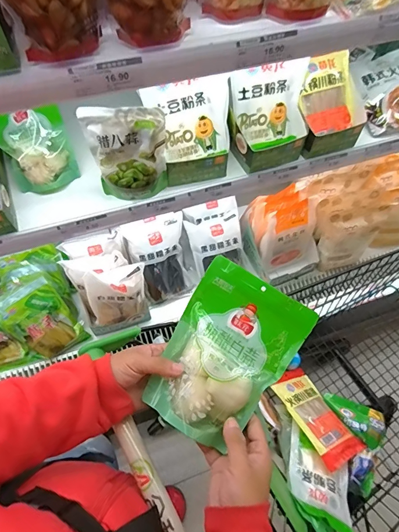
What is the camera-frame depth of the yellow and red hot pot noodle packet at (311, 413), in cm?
89.0
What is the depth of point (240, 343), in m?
0.418
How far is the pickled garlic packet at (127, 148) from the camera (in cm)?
67.9
